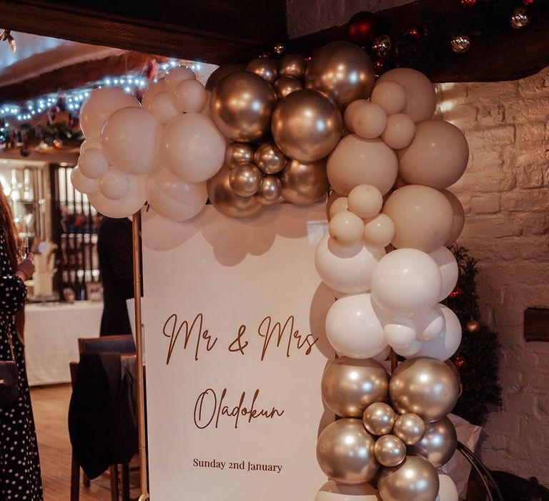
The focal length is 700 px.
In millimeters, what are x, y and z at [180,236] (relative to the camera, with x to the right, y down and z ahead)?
(-284, -42, 2105)

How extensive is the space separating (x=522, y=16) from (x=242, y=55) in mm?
907

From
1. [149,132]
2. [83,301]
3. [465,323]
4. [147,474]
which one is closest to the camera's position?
[149,132]

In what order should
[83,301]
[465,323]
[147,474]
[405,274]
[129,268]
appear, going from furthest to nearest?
[83,301] > [129,268] > [465,323] > [147,474] > [405,274]

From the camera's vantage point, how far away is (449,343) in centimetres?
183

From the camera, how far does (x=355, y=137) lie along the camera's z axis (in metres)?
1.79

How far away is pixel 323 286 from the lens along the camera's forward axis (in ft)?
6.53

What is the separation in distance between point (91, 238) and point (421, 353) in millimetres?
6777

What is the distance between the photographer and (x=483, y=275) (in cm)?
286

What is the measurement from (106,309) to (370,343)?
8.40 feet

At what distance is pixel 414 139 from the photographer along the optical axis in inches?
70.2

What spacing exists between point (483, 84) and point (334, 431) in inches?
66.2

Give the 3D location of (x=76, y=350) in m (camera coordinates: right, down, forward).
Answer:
(-1.92, 0.97, 6.76)

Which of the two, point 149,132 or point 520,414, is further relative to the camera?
point 520,414

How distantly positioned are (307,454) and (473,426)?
923 mm

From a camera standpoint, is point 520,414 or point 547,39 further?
point 520,414

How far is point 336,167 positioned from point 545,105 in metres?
1.26

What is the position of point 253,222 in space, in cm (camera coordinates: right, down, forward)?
(-6, -8, 204)

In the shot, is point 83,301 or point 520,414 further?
point 83,301

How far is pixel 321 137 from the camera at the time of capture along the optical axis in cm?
175

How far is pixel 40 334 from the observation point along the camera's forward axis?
6.50m

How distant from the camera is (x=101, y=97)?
2.09 meters

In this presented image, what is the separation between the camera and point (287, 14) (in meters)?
2.37
